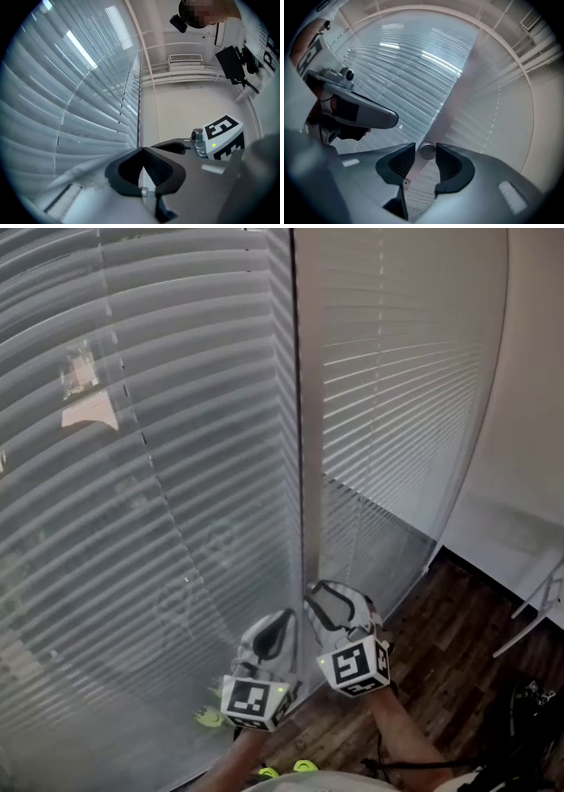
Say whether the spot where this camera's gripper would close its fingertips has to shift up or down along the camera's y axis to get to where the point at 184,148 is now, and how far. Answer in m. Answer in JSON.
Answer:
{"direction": "down", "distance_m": 0.029}

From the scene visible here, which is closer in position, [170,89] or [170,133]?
[170,133]

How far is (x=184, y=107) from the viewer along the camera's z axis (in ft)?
5.37

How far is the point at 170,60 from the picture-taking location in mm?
1380

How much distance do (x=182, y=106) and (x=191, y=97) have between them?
1.583 ft

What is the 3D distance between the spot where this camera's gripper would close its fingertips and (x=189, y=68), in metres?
2.27

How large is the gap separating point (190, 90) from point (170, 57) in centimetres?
119.5

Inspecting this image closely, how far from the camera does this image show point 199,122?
1.38 m

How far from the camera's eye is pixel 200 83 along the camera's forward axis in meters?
1.78

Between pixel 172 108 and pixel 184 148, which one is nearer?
pixel 184 148

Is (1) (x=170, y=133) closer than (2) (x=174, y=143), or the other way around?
(2) (x=174, y=143)

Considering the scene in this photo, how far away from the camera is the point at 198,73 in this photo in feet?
4.52

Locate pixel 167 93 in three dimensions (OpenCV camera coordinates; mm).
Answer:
(802, -591, 1941)

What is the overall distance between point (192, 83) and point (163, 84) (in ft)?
3.36

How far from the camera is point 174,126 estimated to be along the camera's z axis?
151.2 cm

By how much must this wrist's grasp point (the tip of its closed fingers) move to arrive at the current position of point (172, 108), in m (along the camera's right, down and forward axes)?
(0.839, -0.165, 1.598)

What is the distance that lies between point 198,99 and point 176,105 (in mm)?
766

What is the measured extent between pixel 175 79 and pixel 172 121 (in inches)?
45.97

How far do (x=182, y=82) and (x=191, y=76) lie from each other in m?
0.48

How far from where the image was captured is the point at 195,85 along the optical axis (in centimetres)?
179.5

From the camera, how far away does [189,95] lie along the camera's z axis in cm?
172.3

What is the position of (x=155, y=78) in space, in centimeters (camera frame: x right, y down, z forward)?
(40.0, -99.7, 174.9)

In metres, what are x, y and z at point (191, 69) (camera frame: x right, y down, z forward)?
(1.418, -1.230, 1.400)

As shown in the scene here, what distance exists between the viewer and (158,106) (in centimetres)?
183.4
